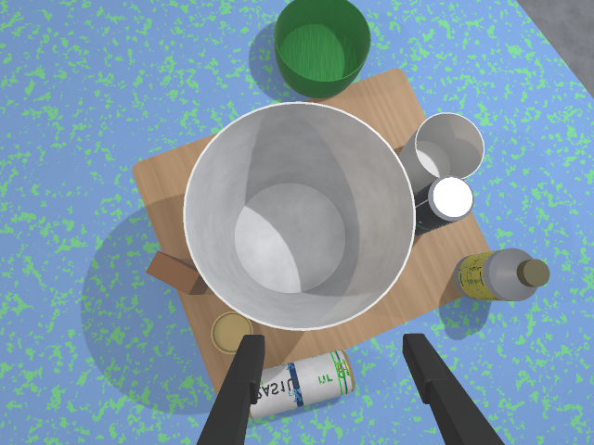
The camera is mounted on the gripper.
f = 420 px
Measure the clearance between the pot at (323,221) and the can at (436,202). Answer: Around 4.5 cm
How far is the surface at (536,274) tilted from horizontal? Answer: Around 0 degrees
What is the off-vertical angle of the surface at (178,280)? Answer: Around 90 degrees
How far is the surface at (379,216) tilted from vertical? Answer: Around 10 degrees
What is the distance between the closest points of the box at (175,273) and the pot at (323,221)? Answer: Around 1.5 cm
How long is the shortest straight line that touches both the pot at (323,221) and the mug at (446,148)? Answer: Around 7.5 cm
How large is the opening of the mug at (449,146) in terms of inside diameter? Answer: Around 8.6 cm
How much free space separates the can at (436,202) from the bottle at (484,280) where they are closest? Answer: Around 6.3 cm
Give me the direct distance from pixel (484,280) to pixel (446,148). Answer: Around 20.1 cm
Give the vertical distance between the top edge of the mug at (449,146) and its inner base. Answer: Around 8.6 cm
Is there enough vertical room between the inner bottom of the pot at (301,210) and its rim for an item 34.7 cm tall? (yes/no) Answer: No
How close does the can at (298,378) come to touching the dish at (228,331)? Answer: Around 2.9 cm
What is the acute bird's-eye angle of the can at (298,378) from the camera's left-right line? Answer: Around 14 degrees
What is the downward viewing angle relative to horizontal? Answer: Around 80 degrees
